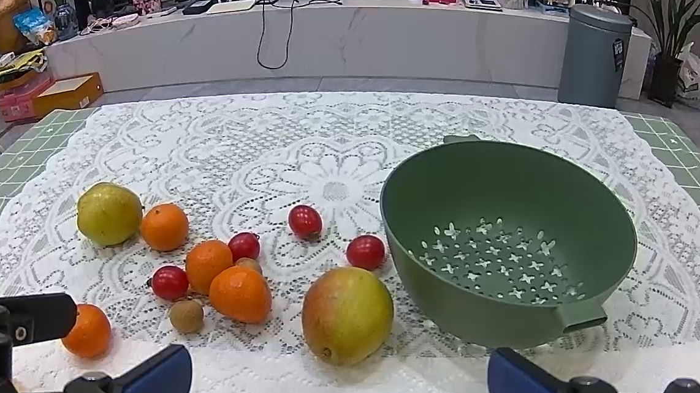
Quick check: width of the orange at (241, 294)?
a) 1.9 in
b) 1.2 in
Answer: a) 1.9 in
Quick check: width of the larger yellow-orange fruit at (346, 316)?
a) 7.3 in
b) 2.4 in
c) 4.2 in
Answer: b) 2.4 in
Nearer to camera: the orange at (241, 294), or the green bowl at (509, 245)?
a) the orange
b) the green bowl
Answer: a) the orange
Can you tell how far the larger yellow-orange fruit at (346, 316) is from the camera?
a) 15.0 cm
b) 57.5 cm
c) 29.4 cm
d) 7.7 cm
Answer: c) 29.4 cm
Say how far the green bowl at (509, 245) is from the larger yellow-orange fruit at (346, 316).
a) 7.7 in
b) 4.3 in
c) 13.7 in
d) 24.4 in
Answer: a) 7.7 in
